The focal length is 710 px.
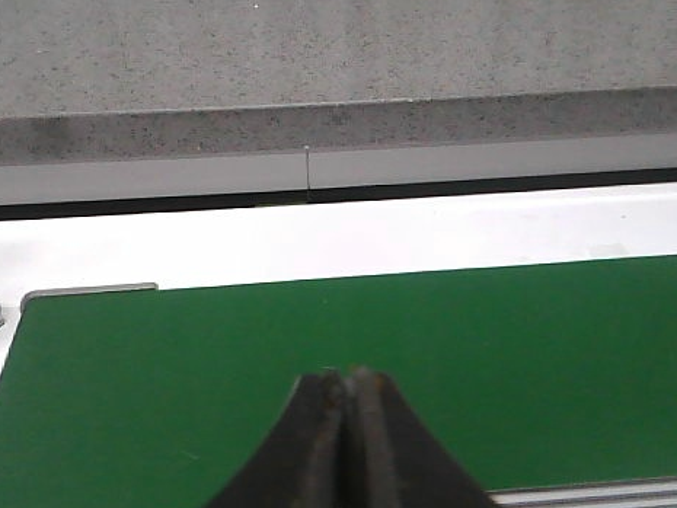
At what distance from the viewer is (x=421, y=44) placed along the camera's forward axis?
0.611m

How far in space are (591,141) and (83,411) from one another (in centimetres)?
43.8

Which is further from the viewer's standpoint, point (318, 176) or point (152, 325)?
point (318, 176)

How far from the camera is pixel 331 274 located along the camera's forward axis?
0.534 meters

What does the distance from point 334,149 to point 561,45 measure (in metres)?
0.213

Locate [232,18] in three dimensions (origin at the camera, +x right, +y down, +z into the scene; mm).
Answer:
(-97, -216, 658)

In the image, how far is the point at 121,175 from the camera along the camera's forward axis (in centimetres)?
58.1

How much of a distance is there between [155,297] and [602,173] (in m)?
0.395

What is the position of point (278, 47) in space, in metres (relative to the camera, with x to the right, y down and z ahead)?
(-0.051, -0.177, 0.612)

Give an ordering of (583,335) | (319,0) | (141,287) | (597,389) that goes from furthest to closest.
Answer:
(319,0)
(141,287)
(583,335)
(597,389)

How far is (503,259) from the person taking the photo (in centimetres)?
54.1

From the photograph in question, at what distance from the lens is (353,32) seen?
0.631 metres

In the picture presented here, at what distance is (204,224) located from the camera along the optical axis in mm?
583

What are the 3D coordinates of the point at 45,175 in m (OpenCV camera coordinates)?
(-0.234, -0.063, 0.575)

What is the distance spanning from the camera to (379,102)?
0.542 meters

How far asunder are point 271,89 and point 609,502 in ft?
1.232

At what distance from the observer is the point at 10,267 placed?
54.8 cm

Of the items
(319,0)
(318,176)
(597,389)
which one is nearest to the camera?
(597,389)

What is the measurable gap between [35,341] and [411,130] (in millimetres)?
313

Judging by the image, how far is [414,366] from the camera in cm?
37.9

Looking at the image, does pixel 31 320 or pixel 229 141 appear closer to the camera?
pixel 31 320

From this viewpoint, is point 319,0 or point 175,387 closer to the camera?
point 175,387

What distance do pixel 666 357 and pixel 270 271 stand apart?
0.279 meters
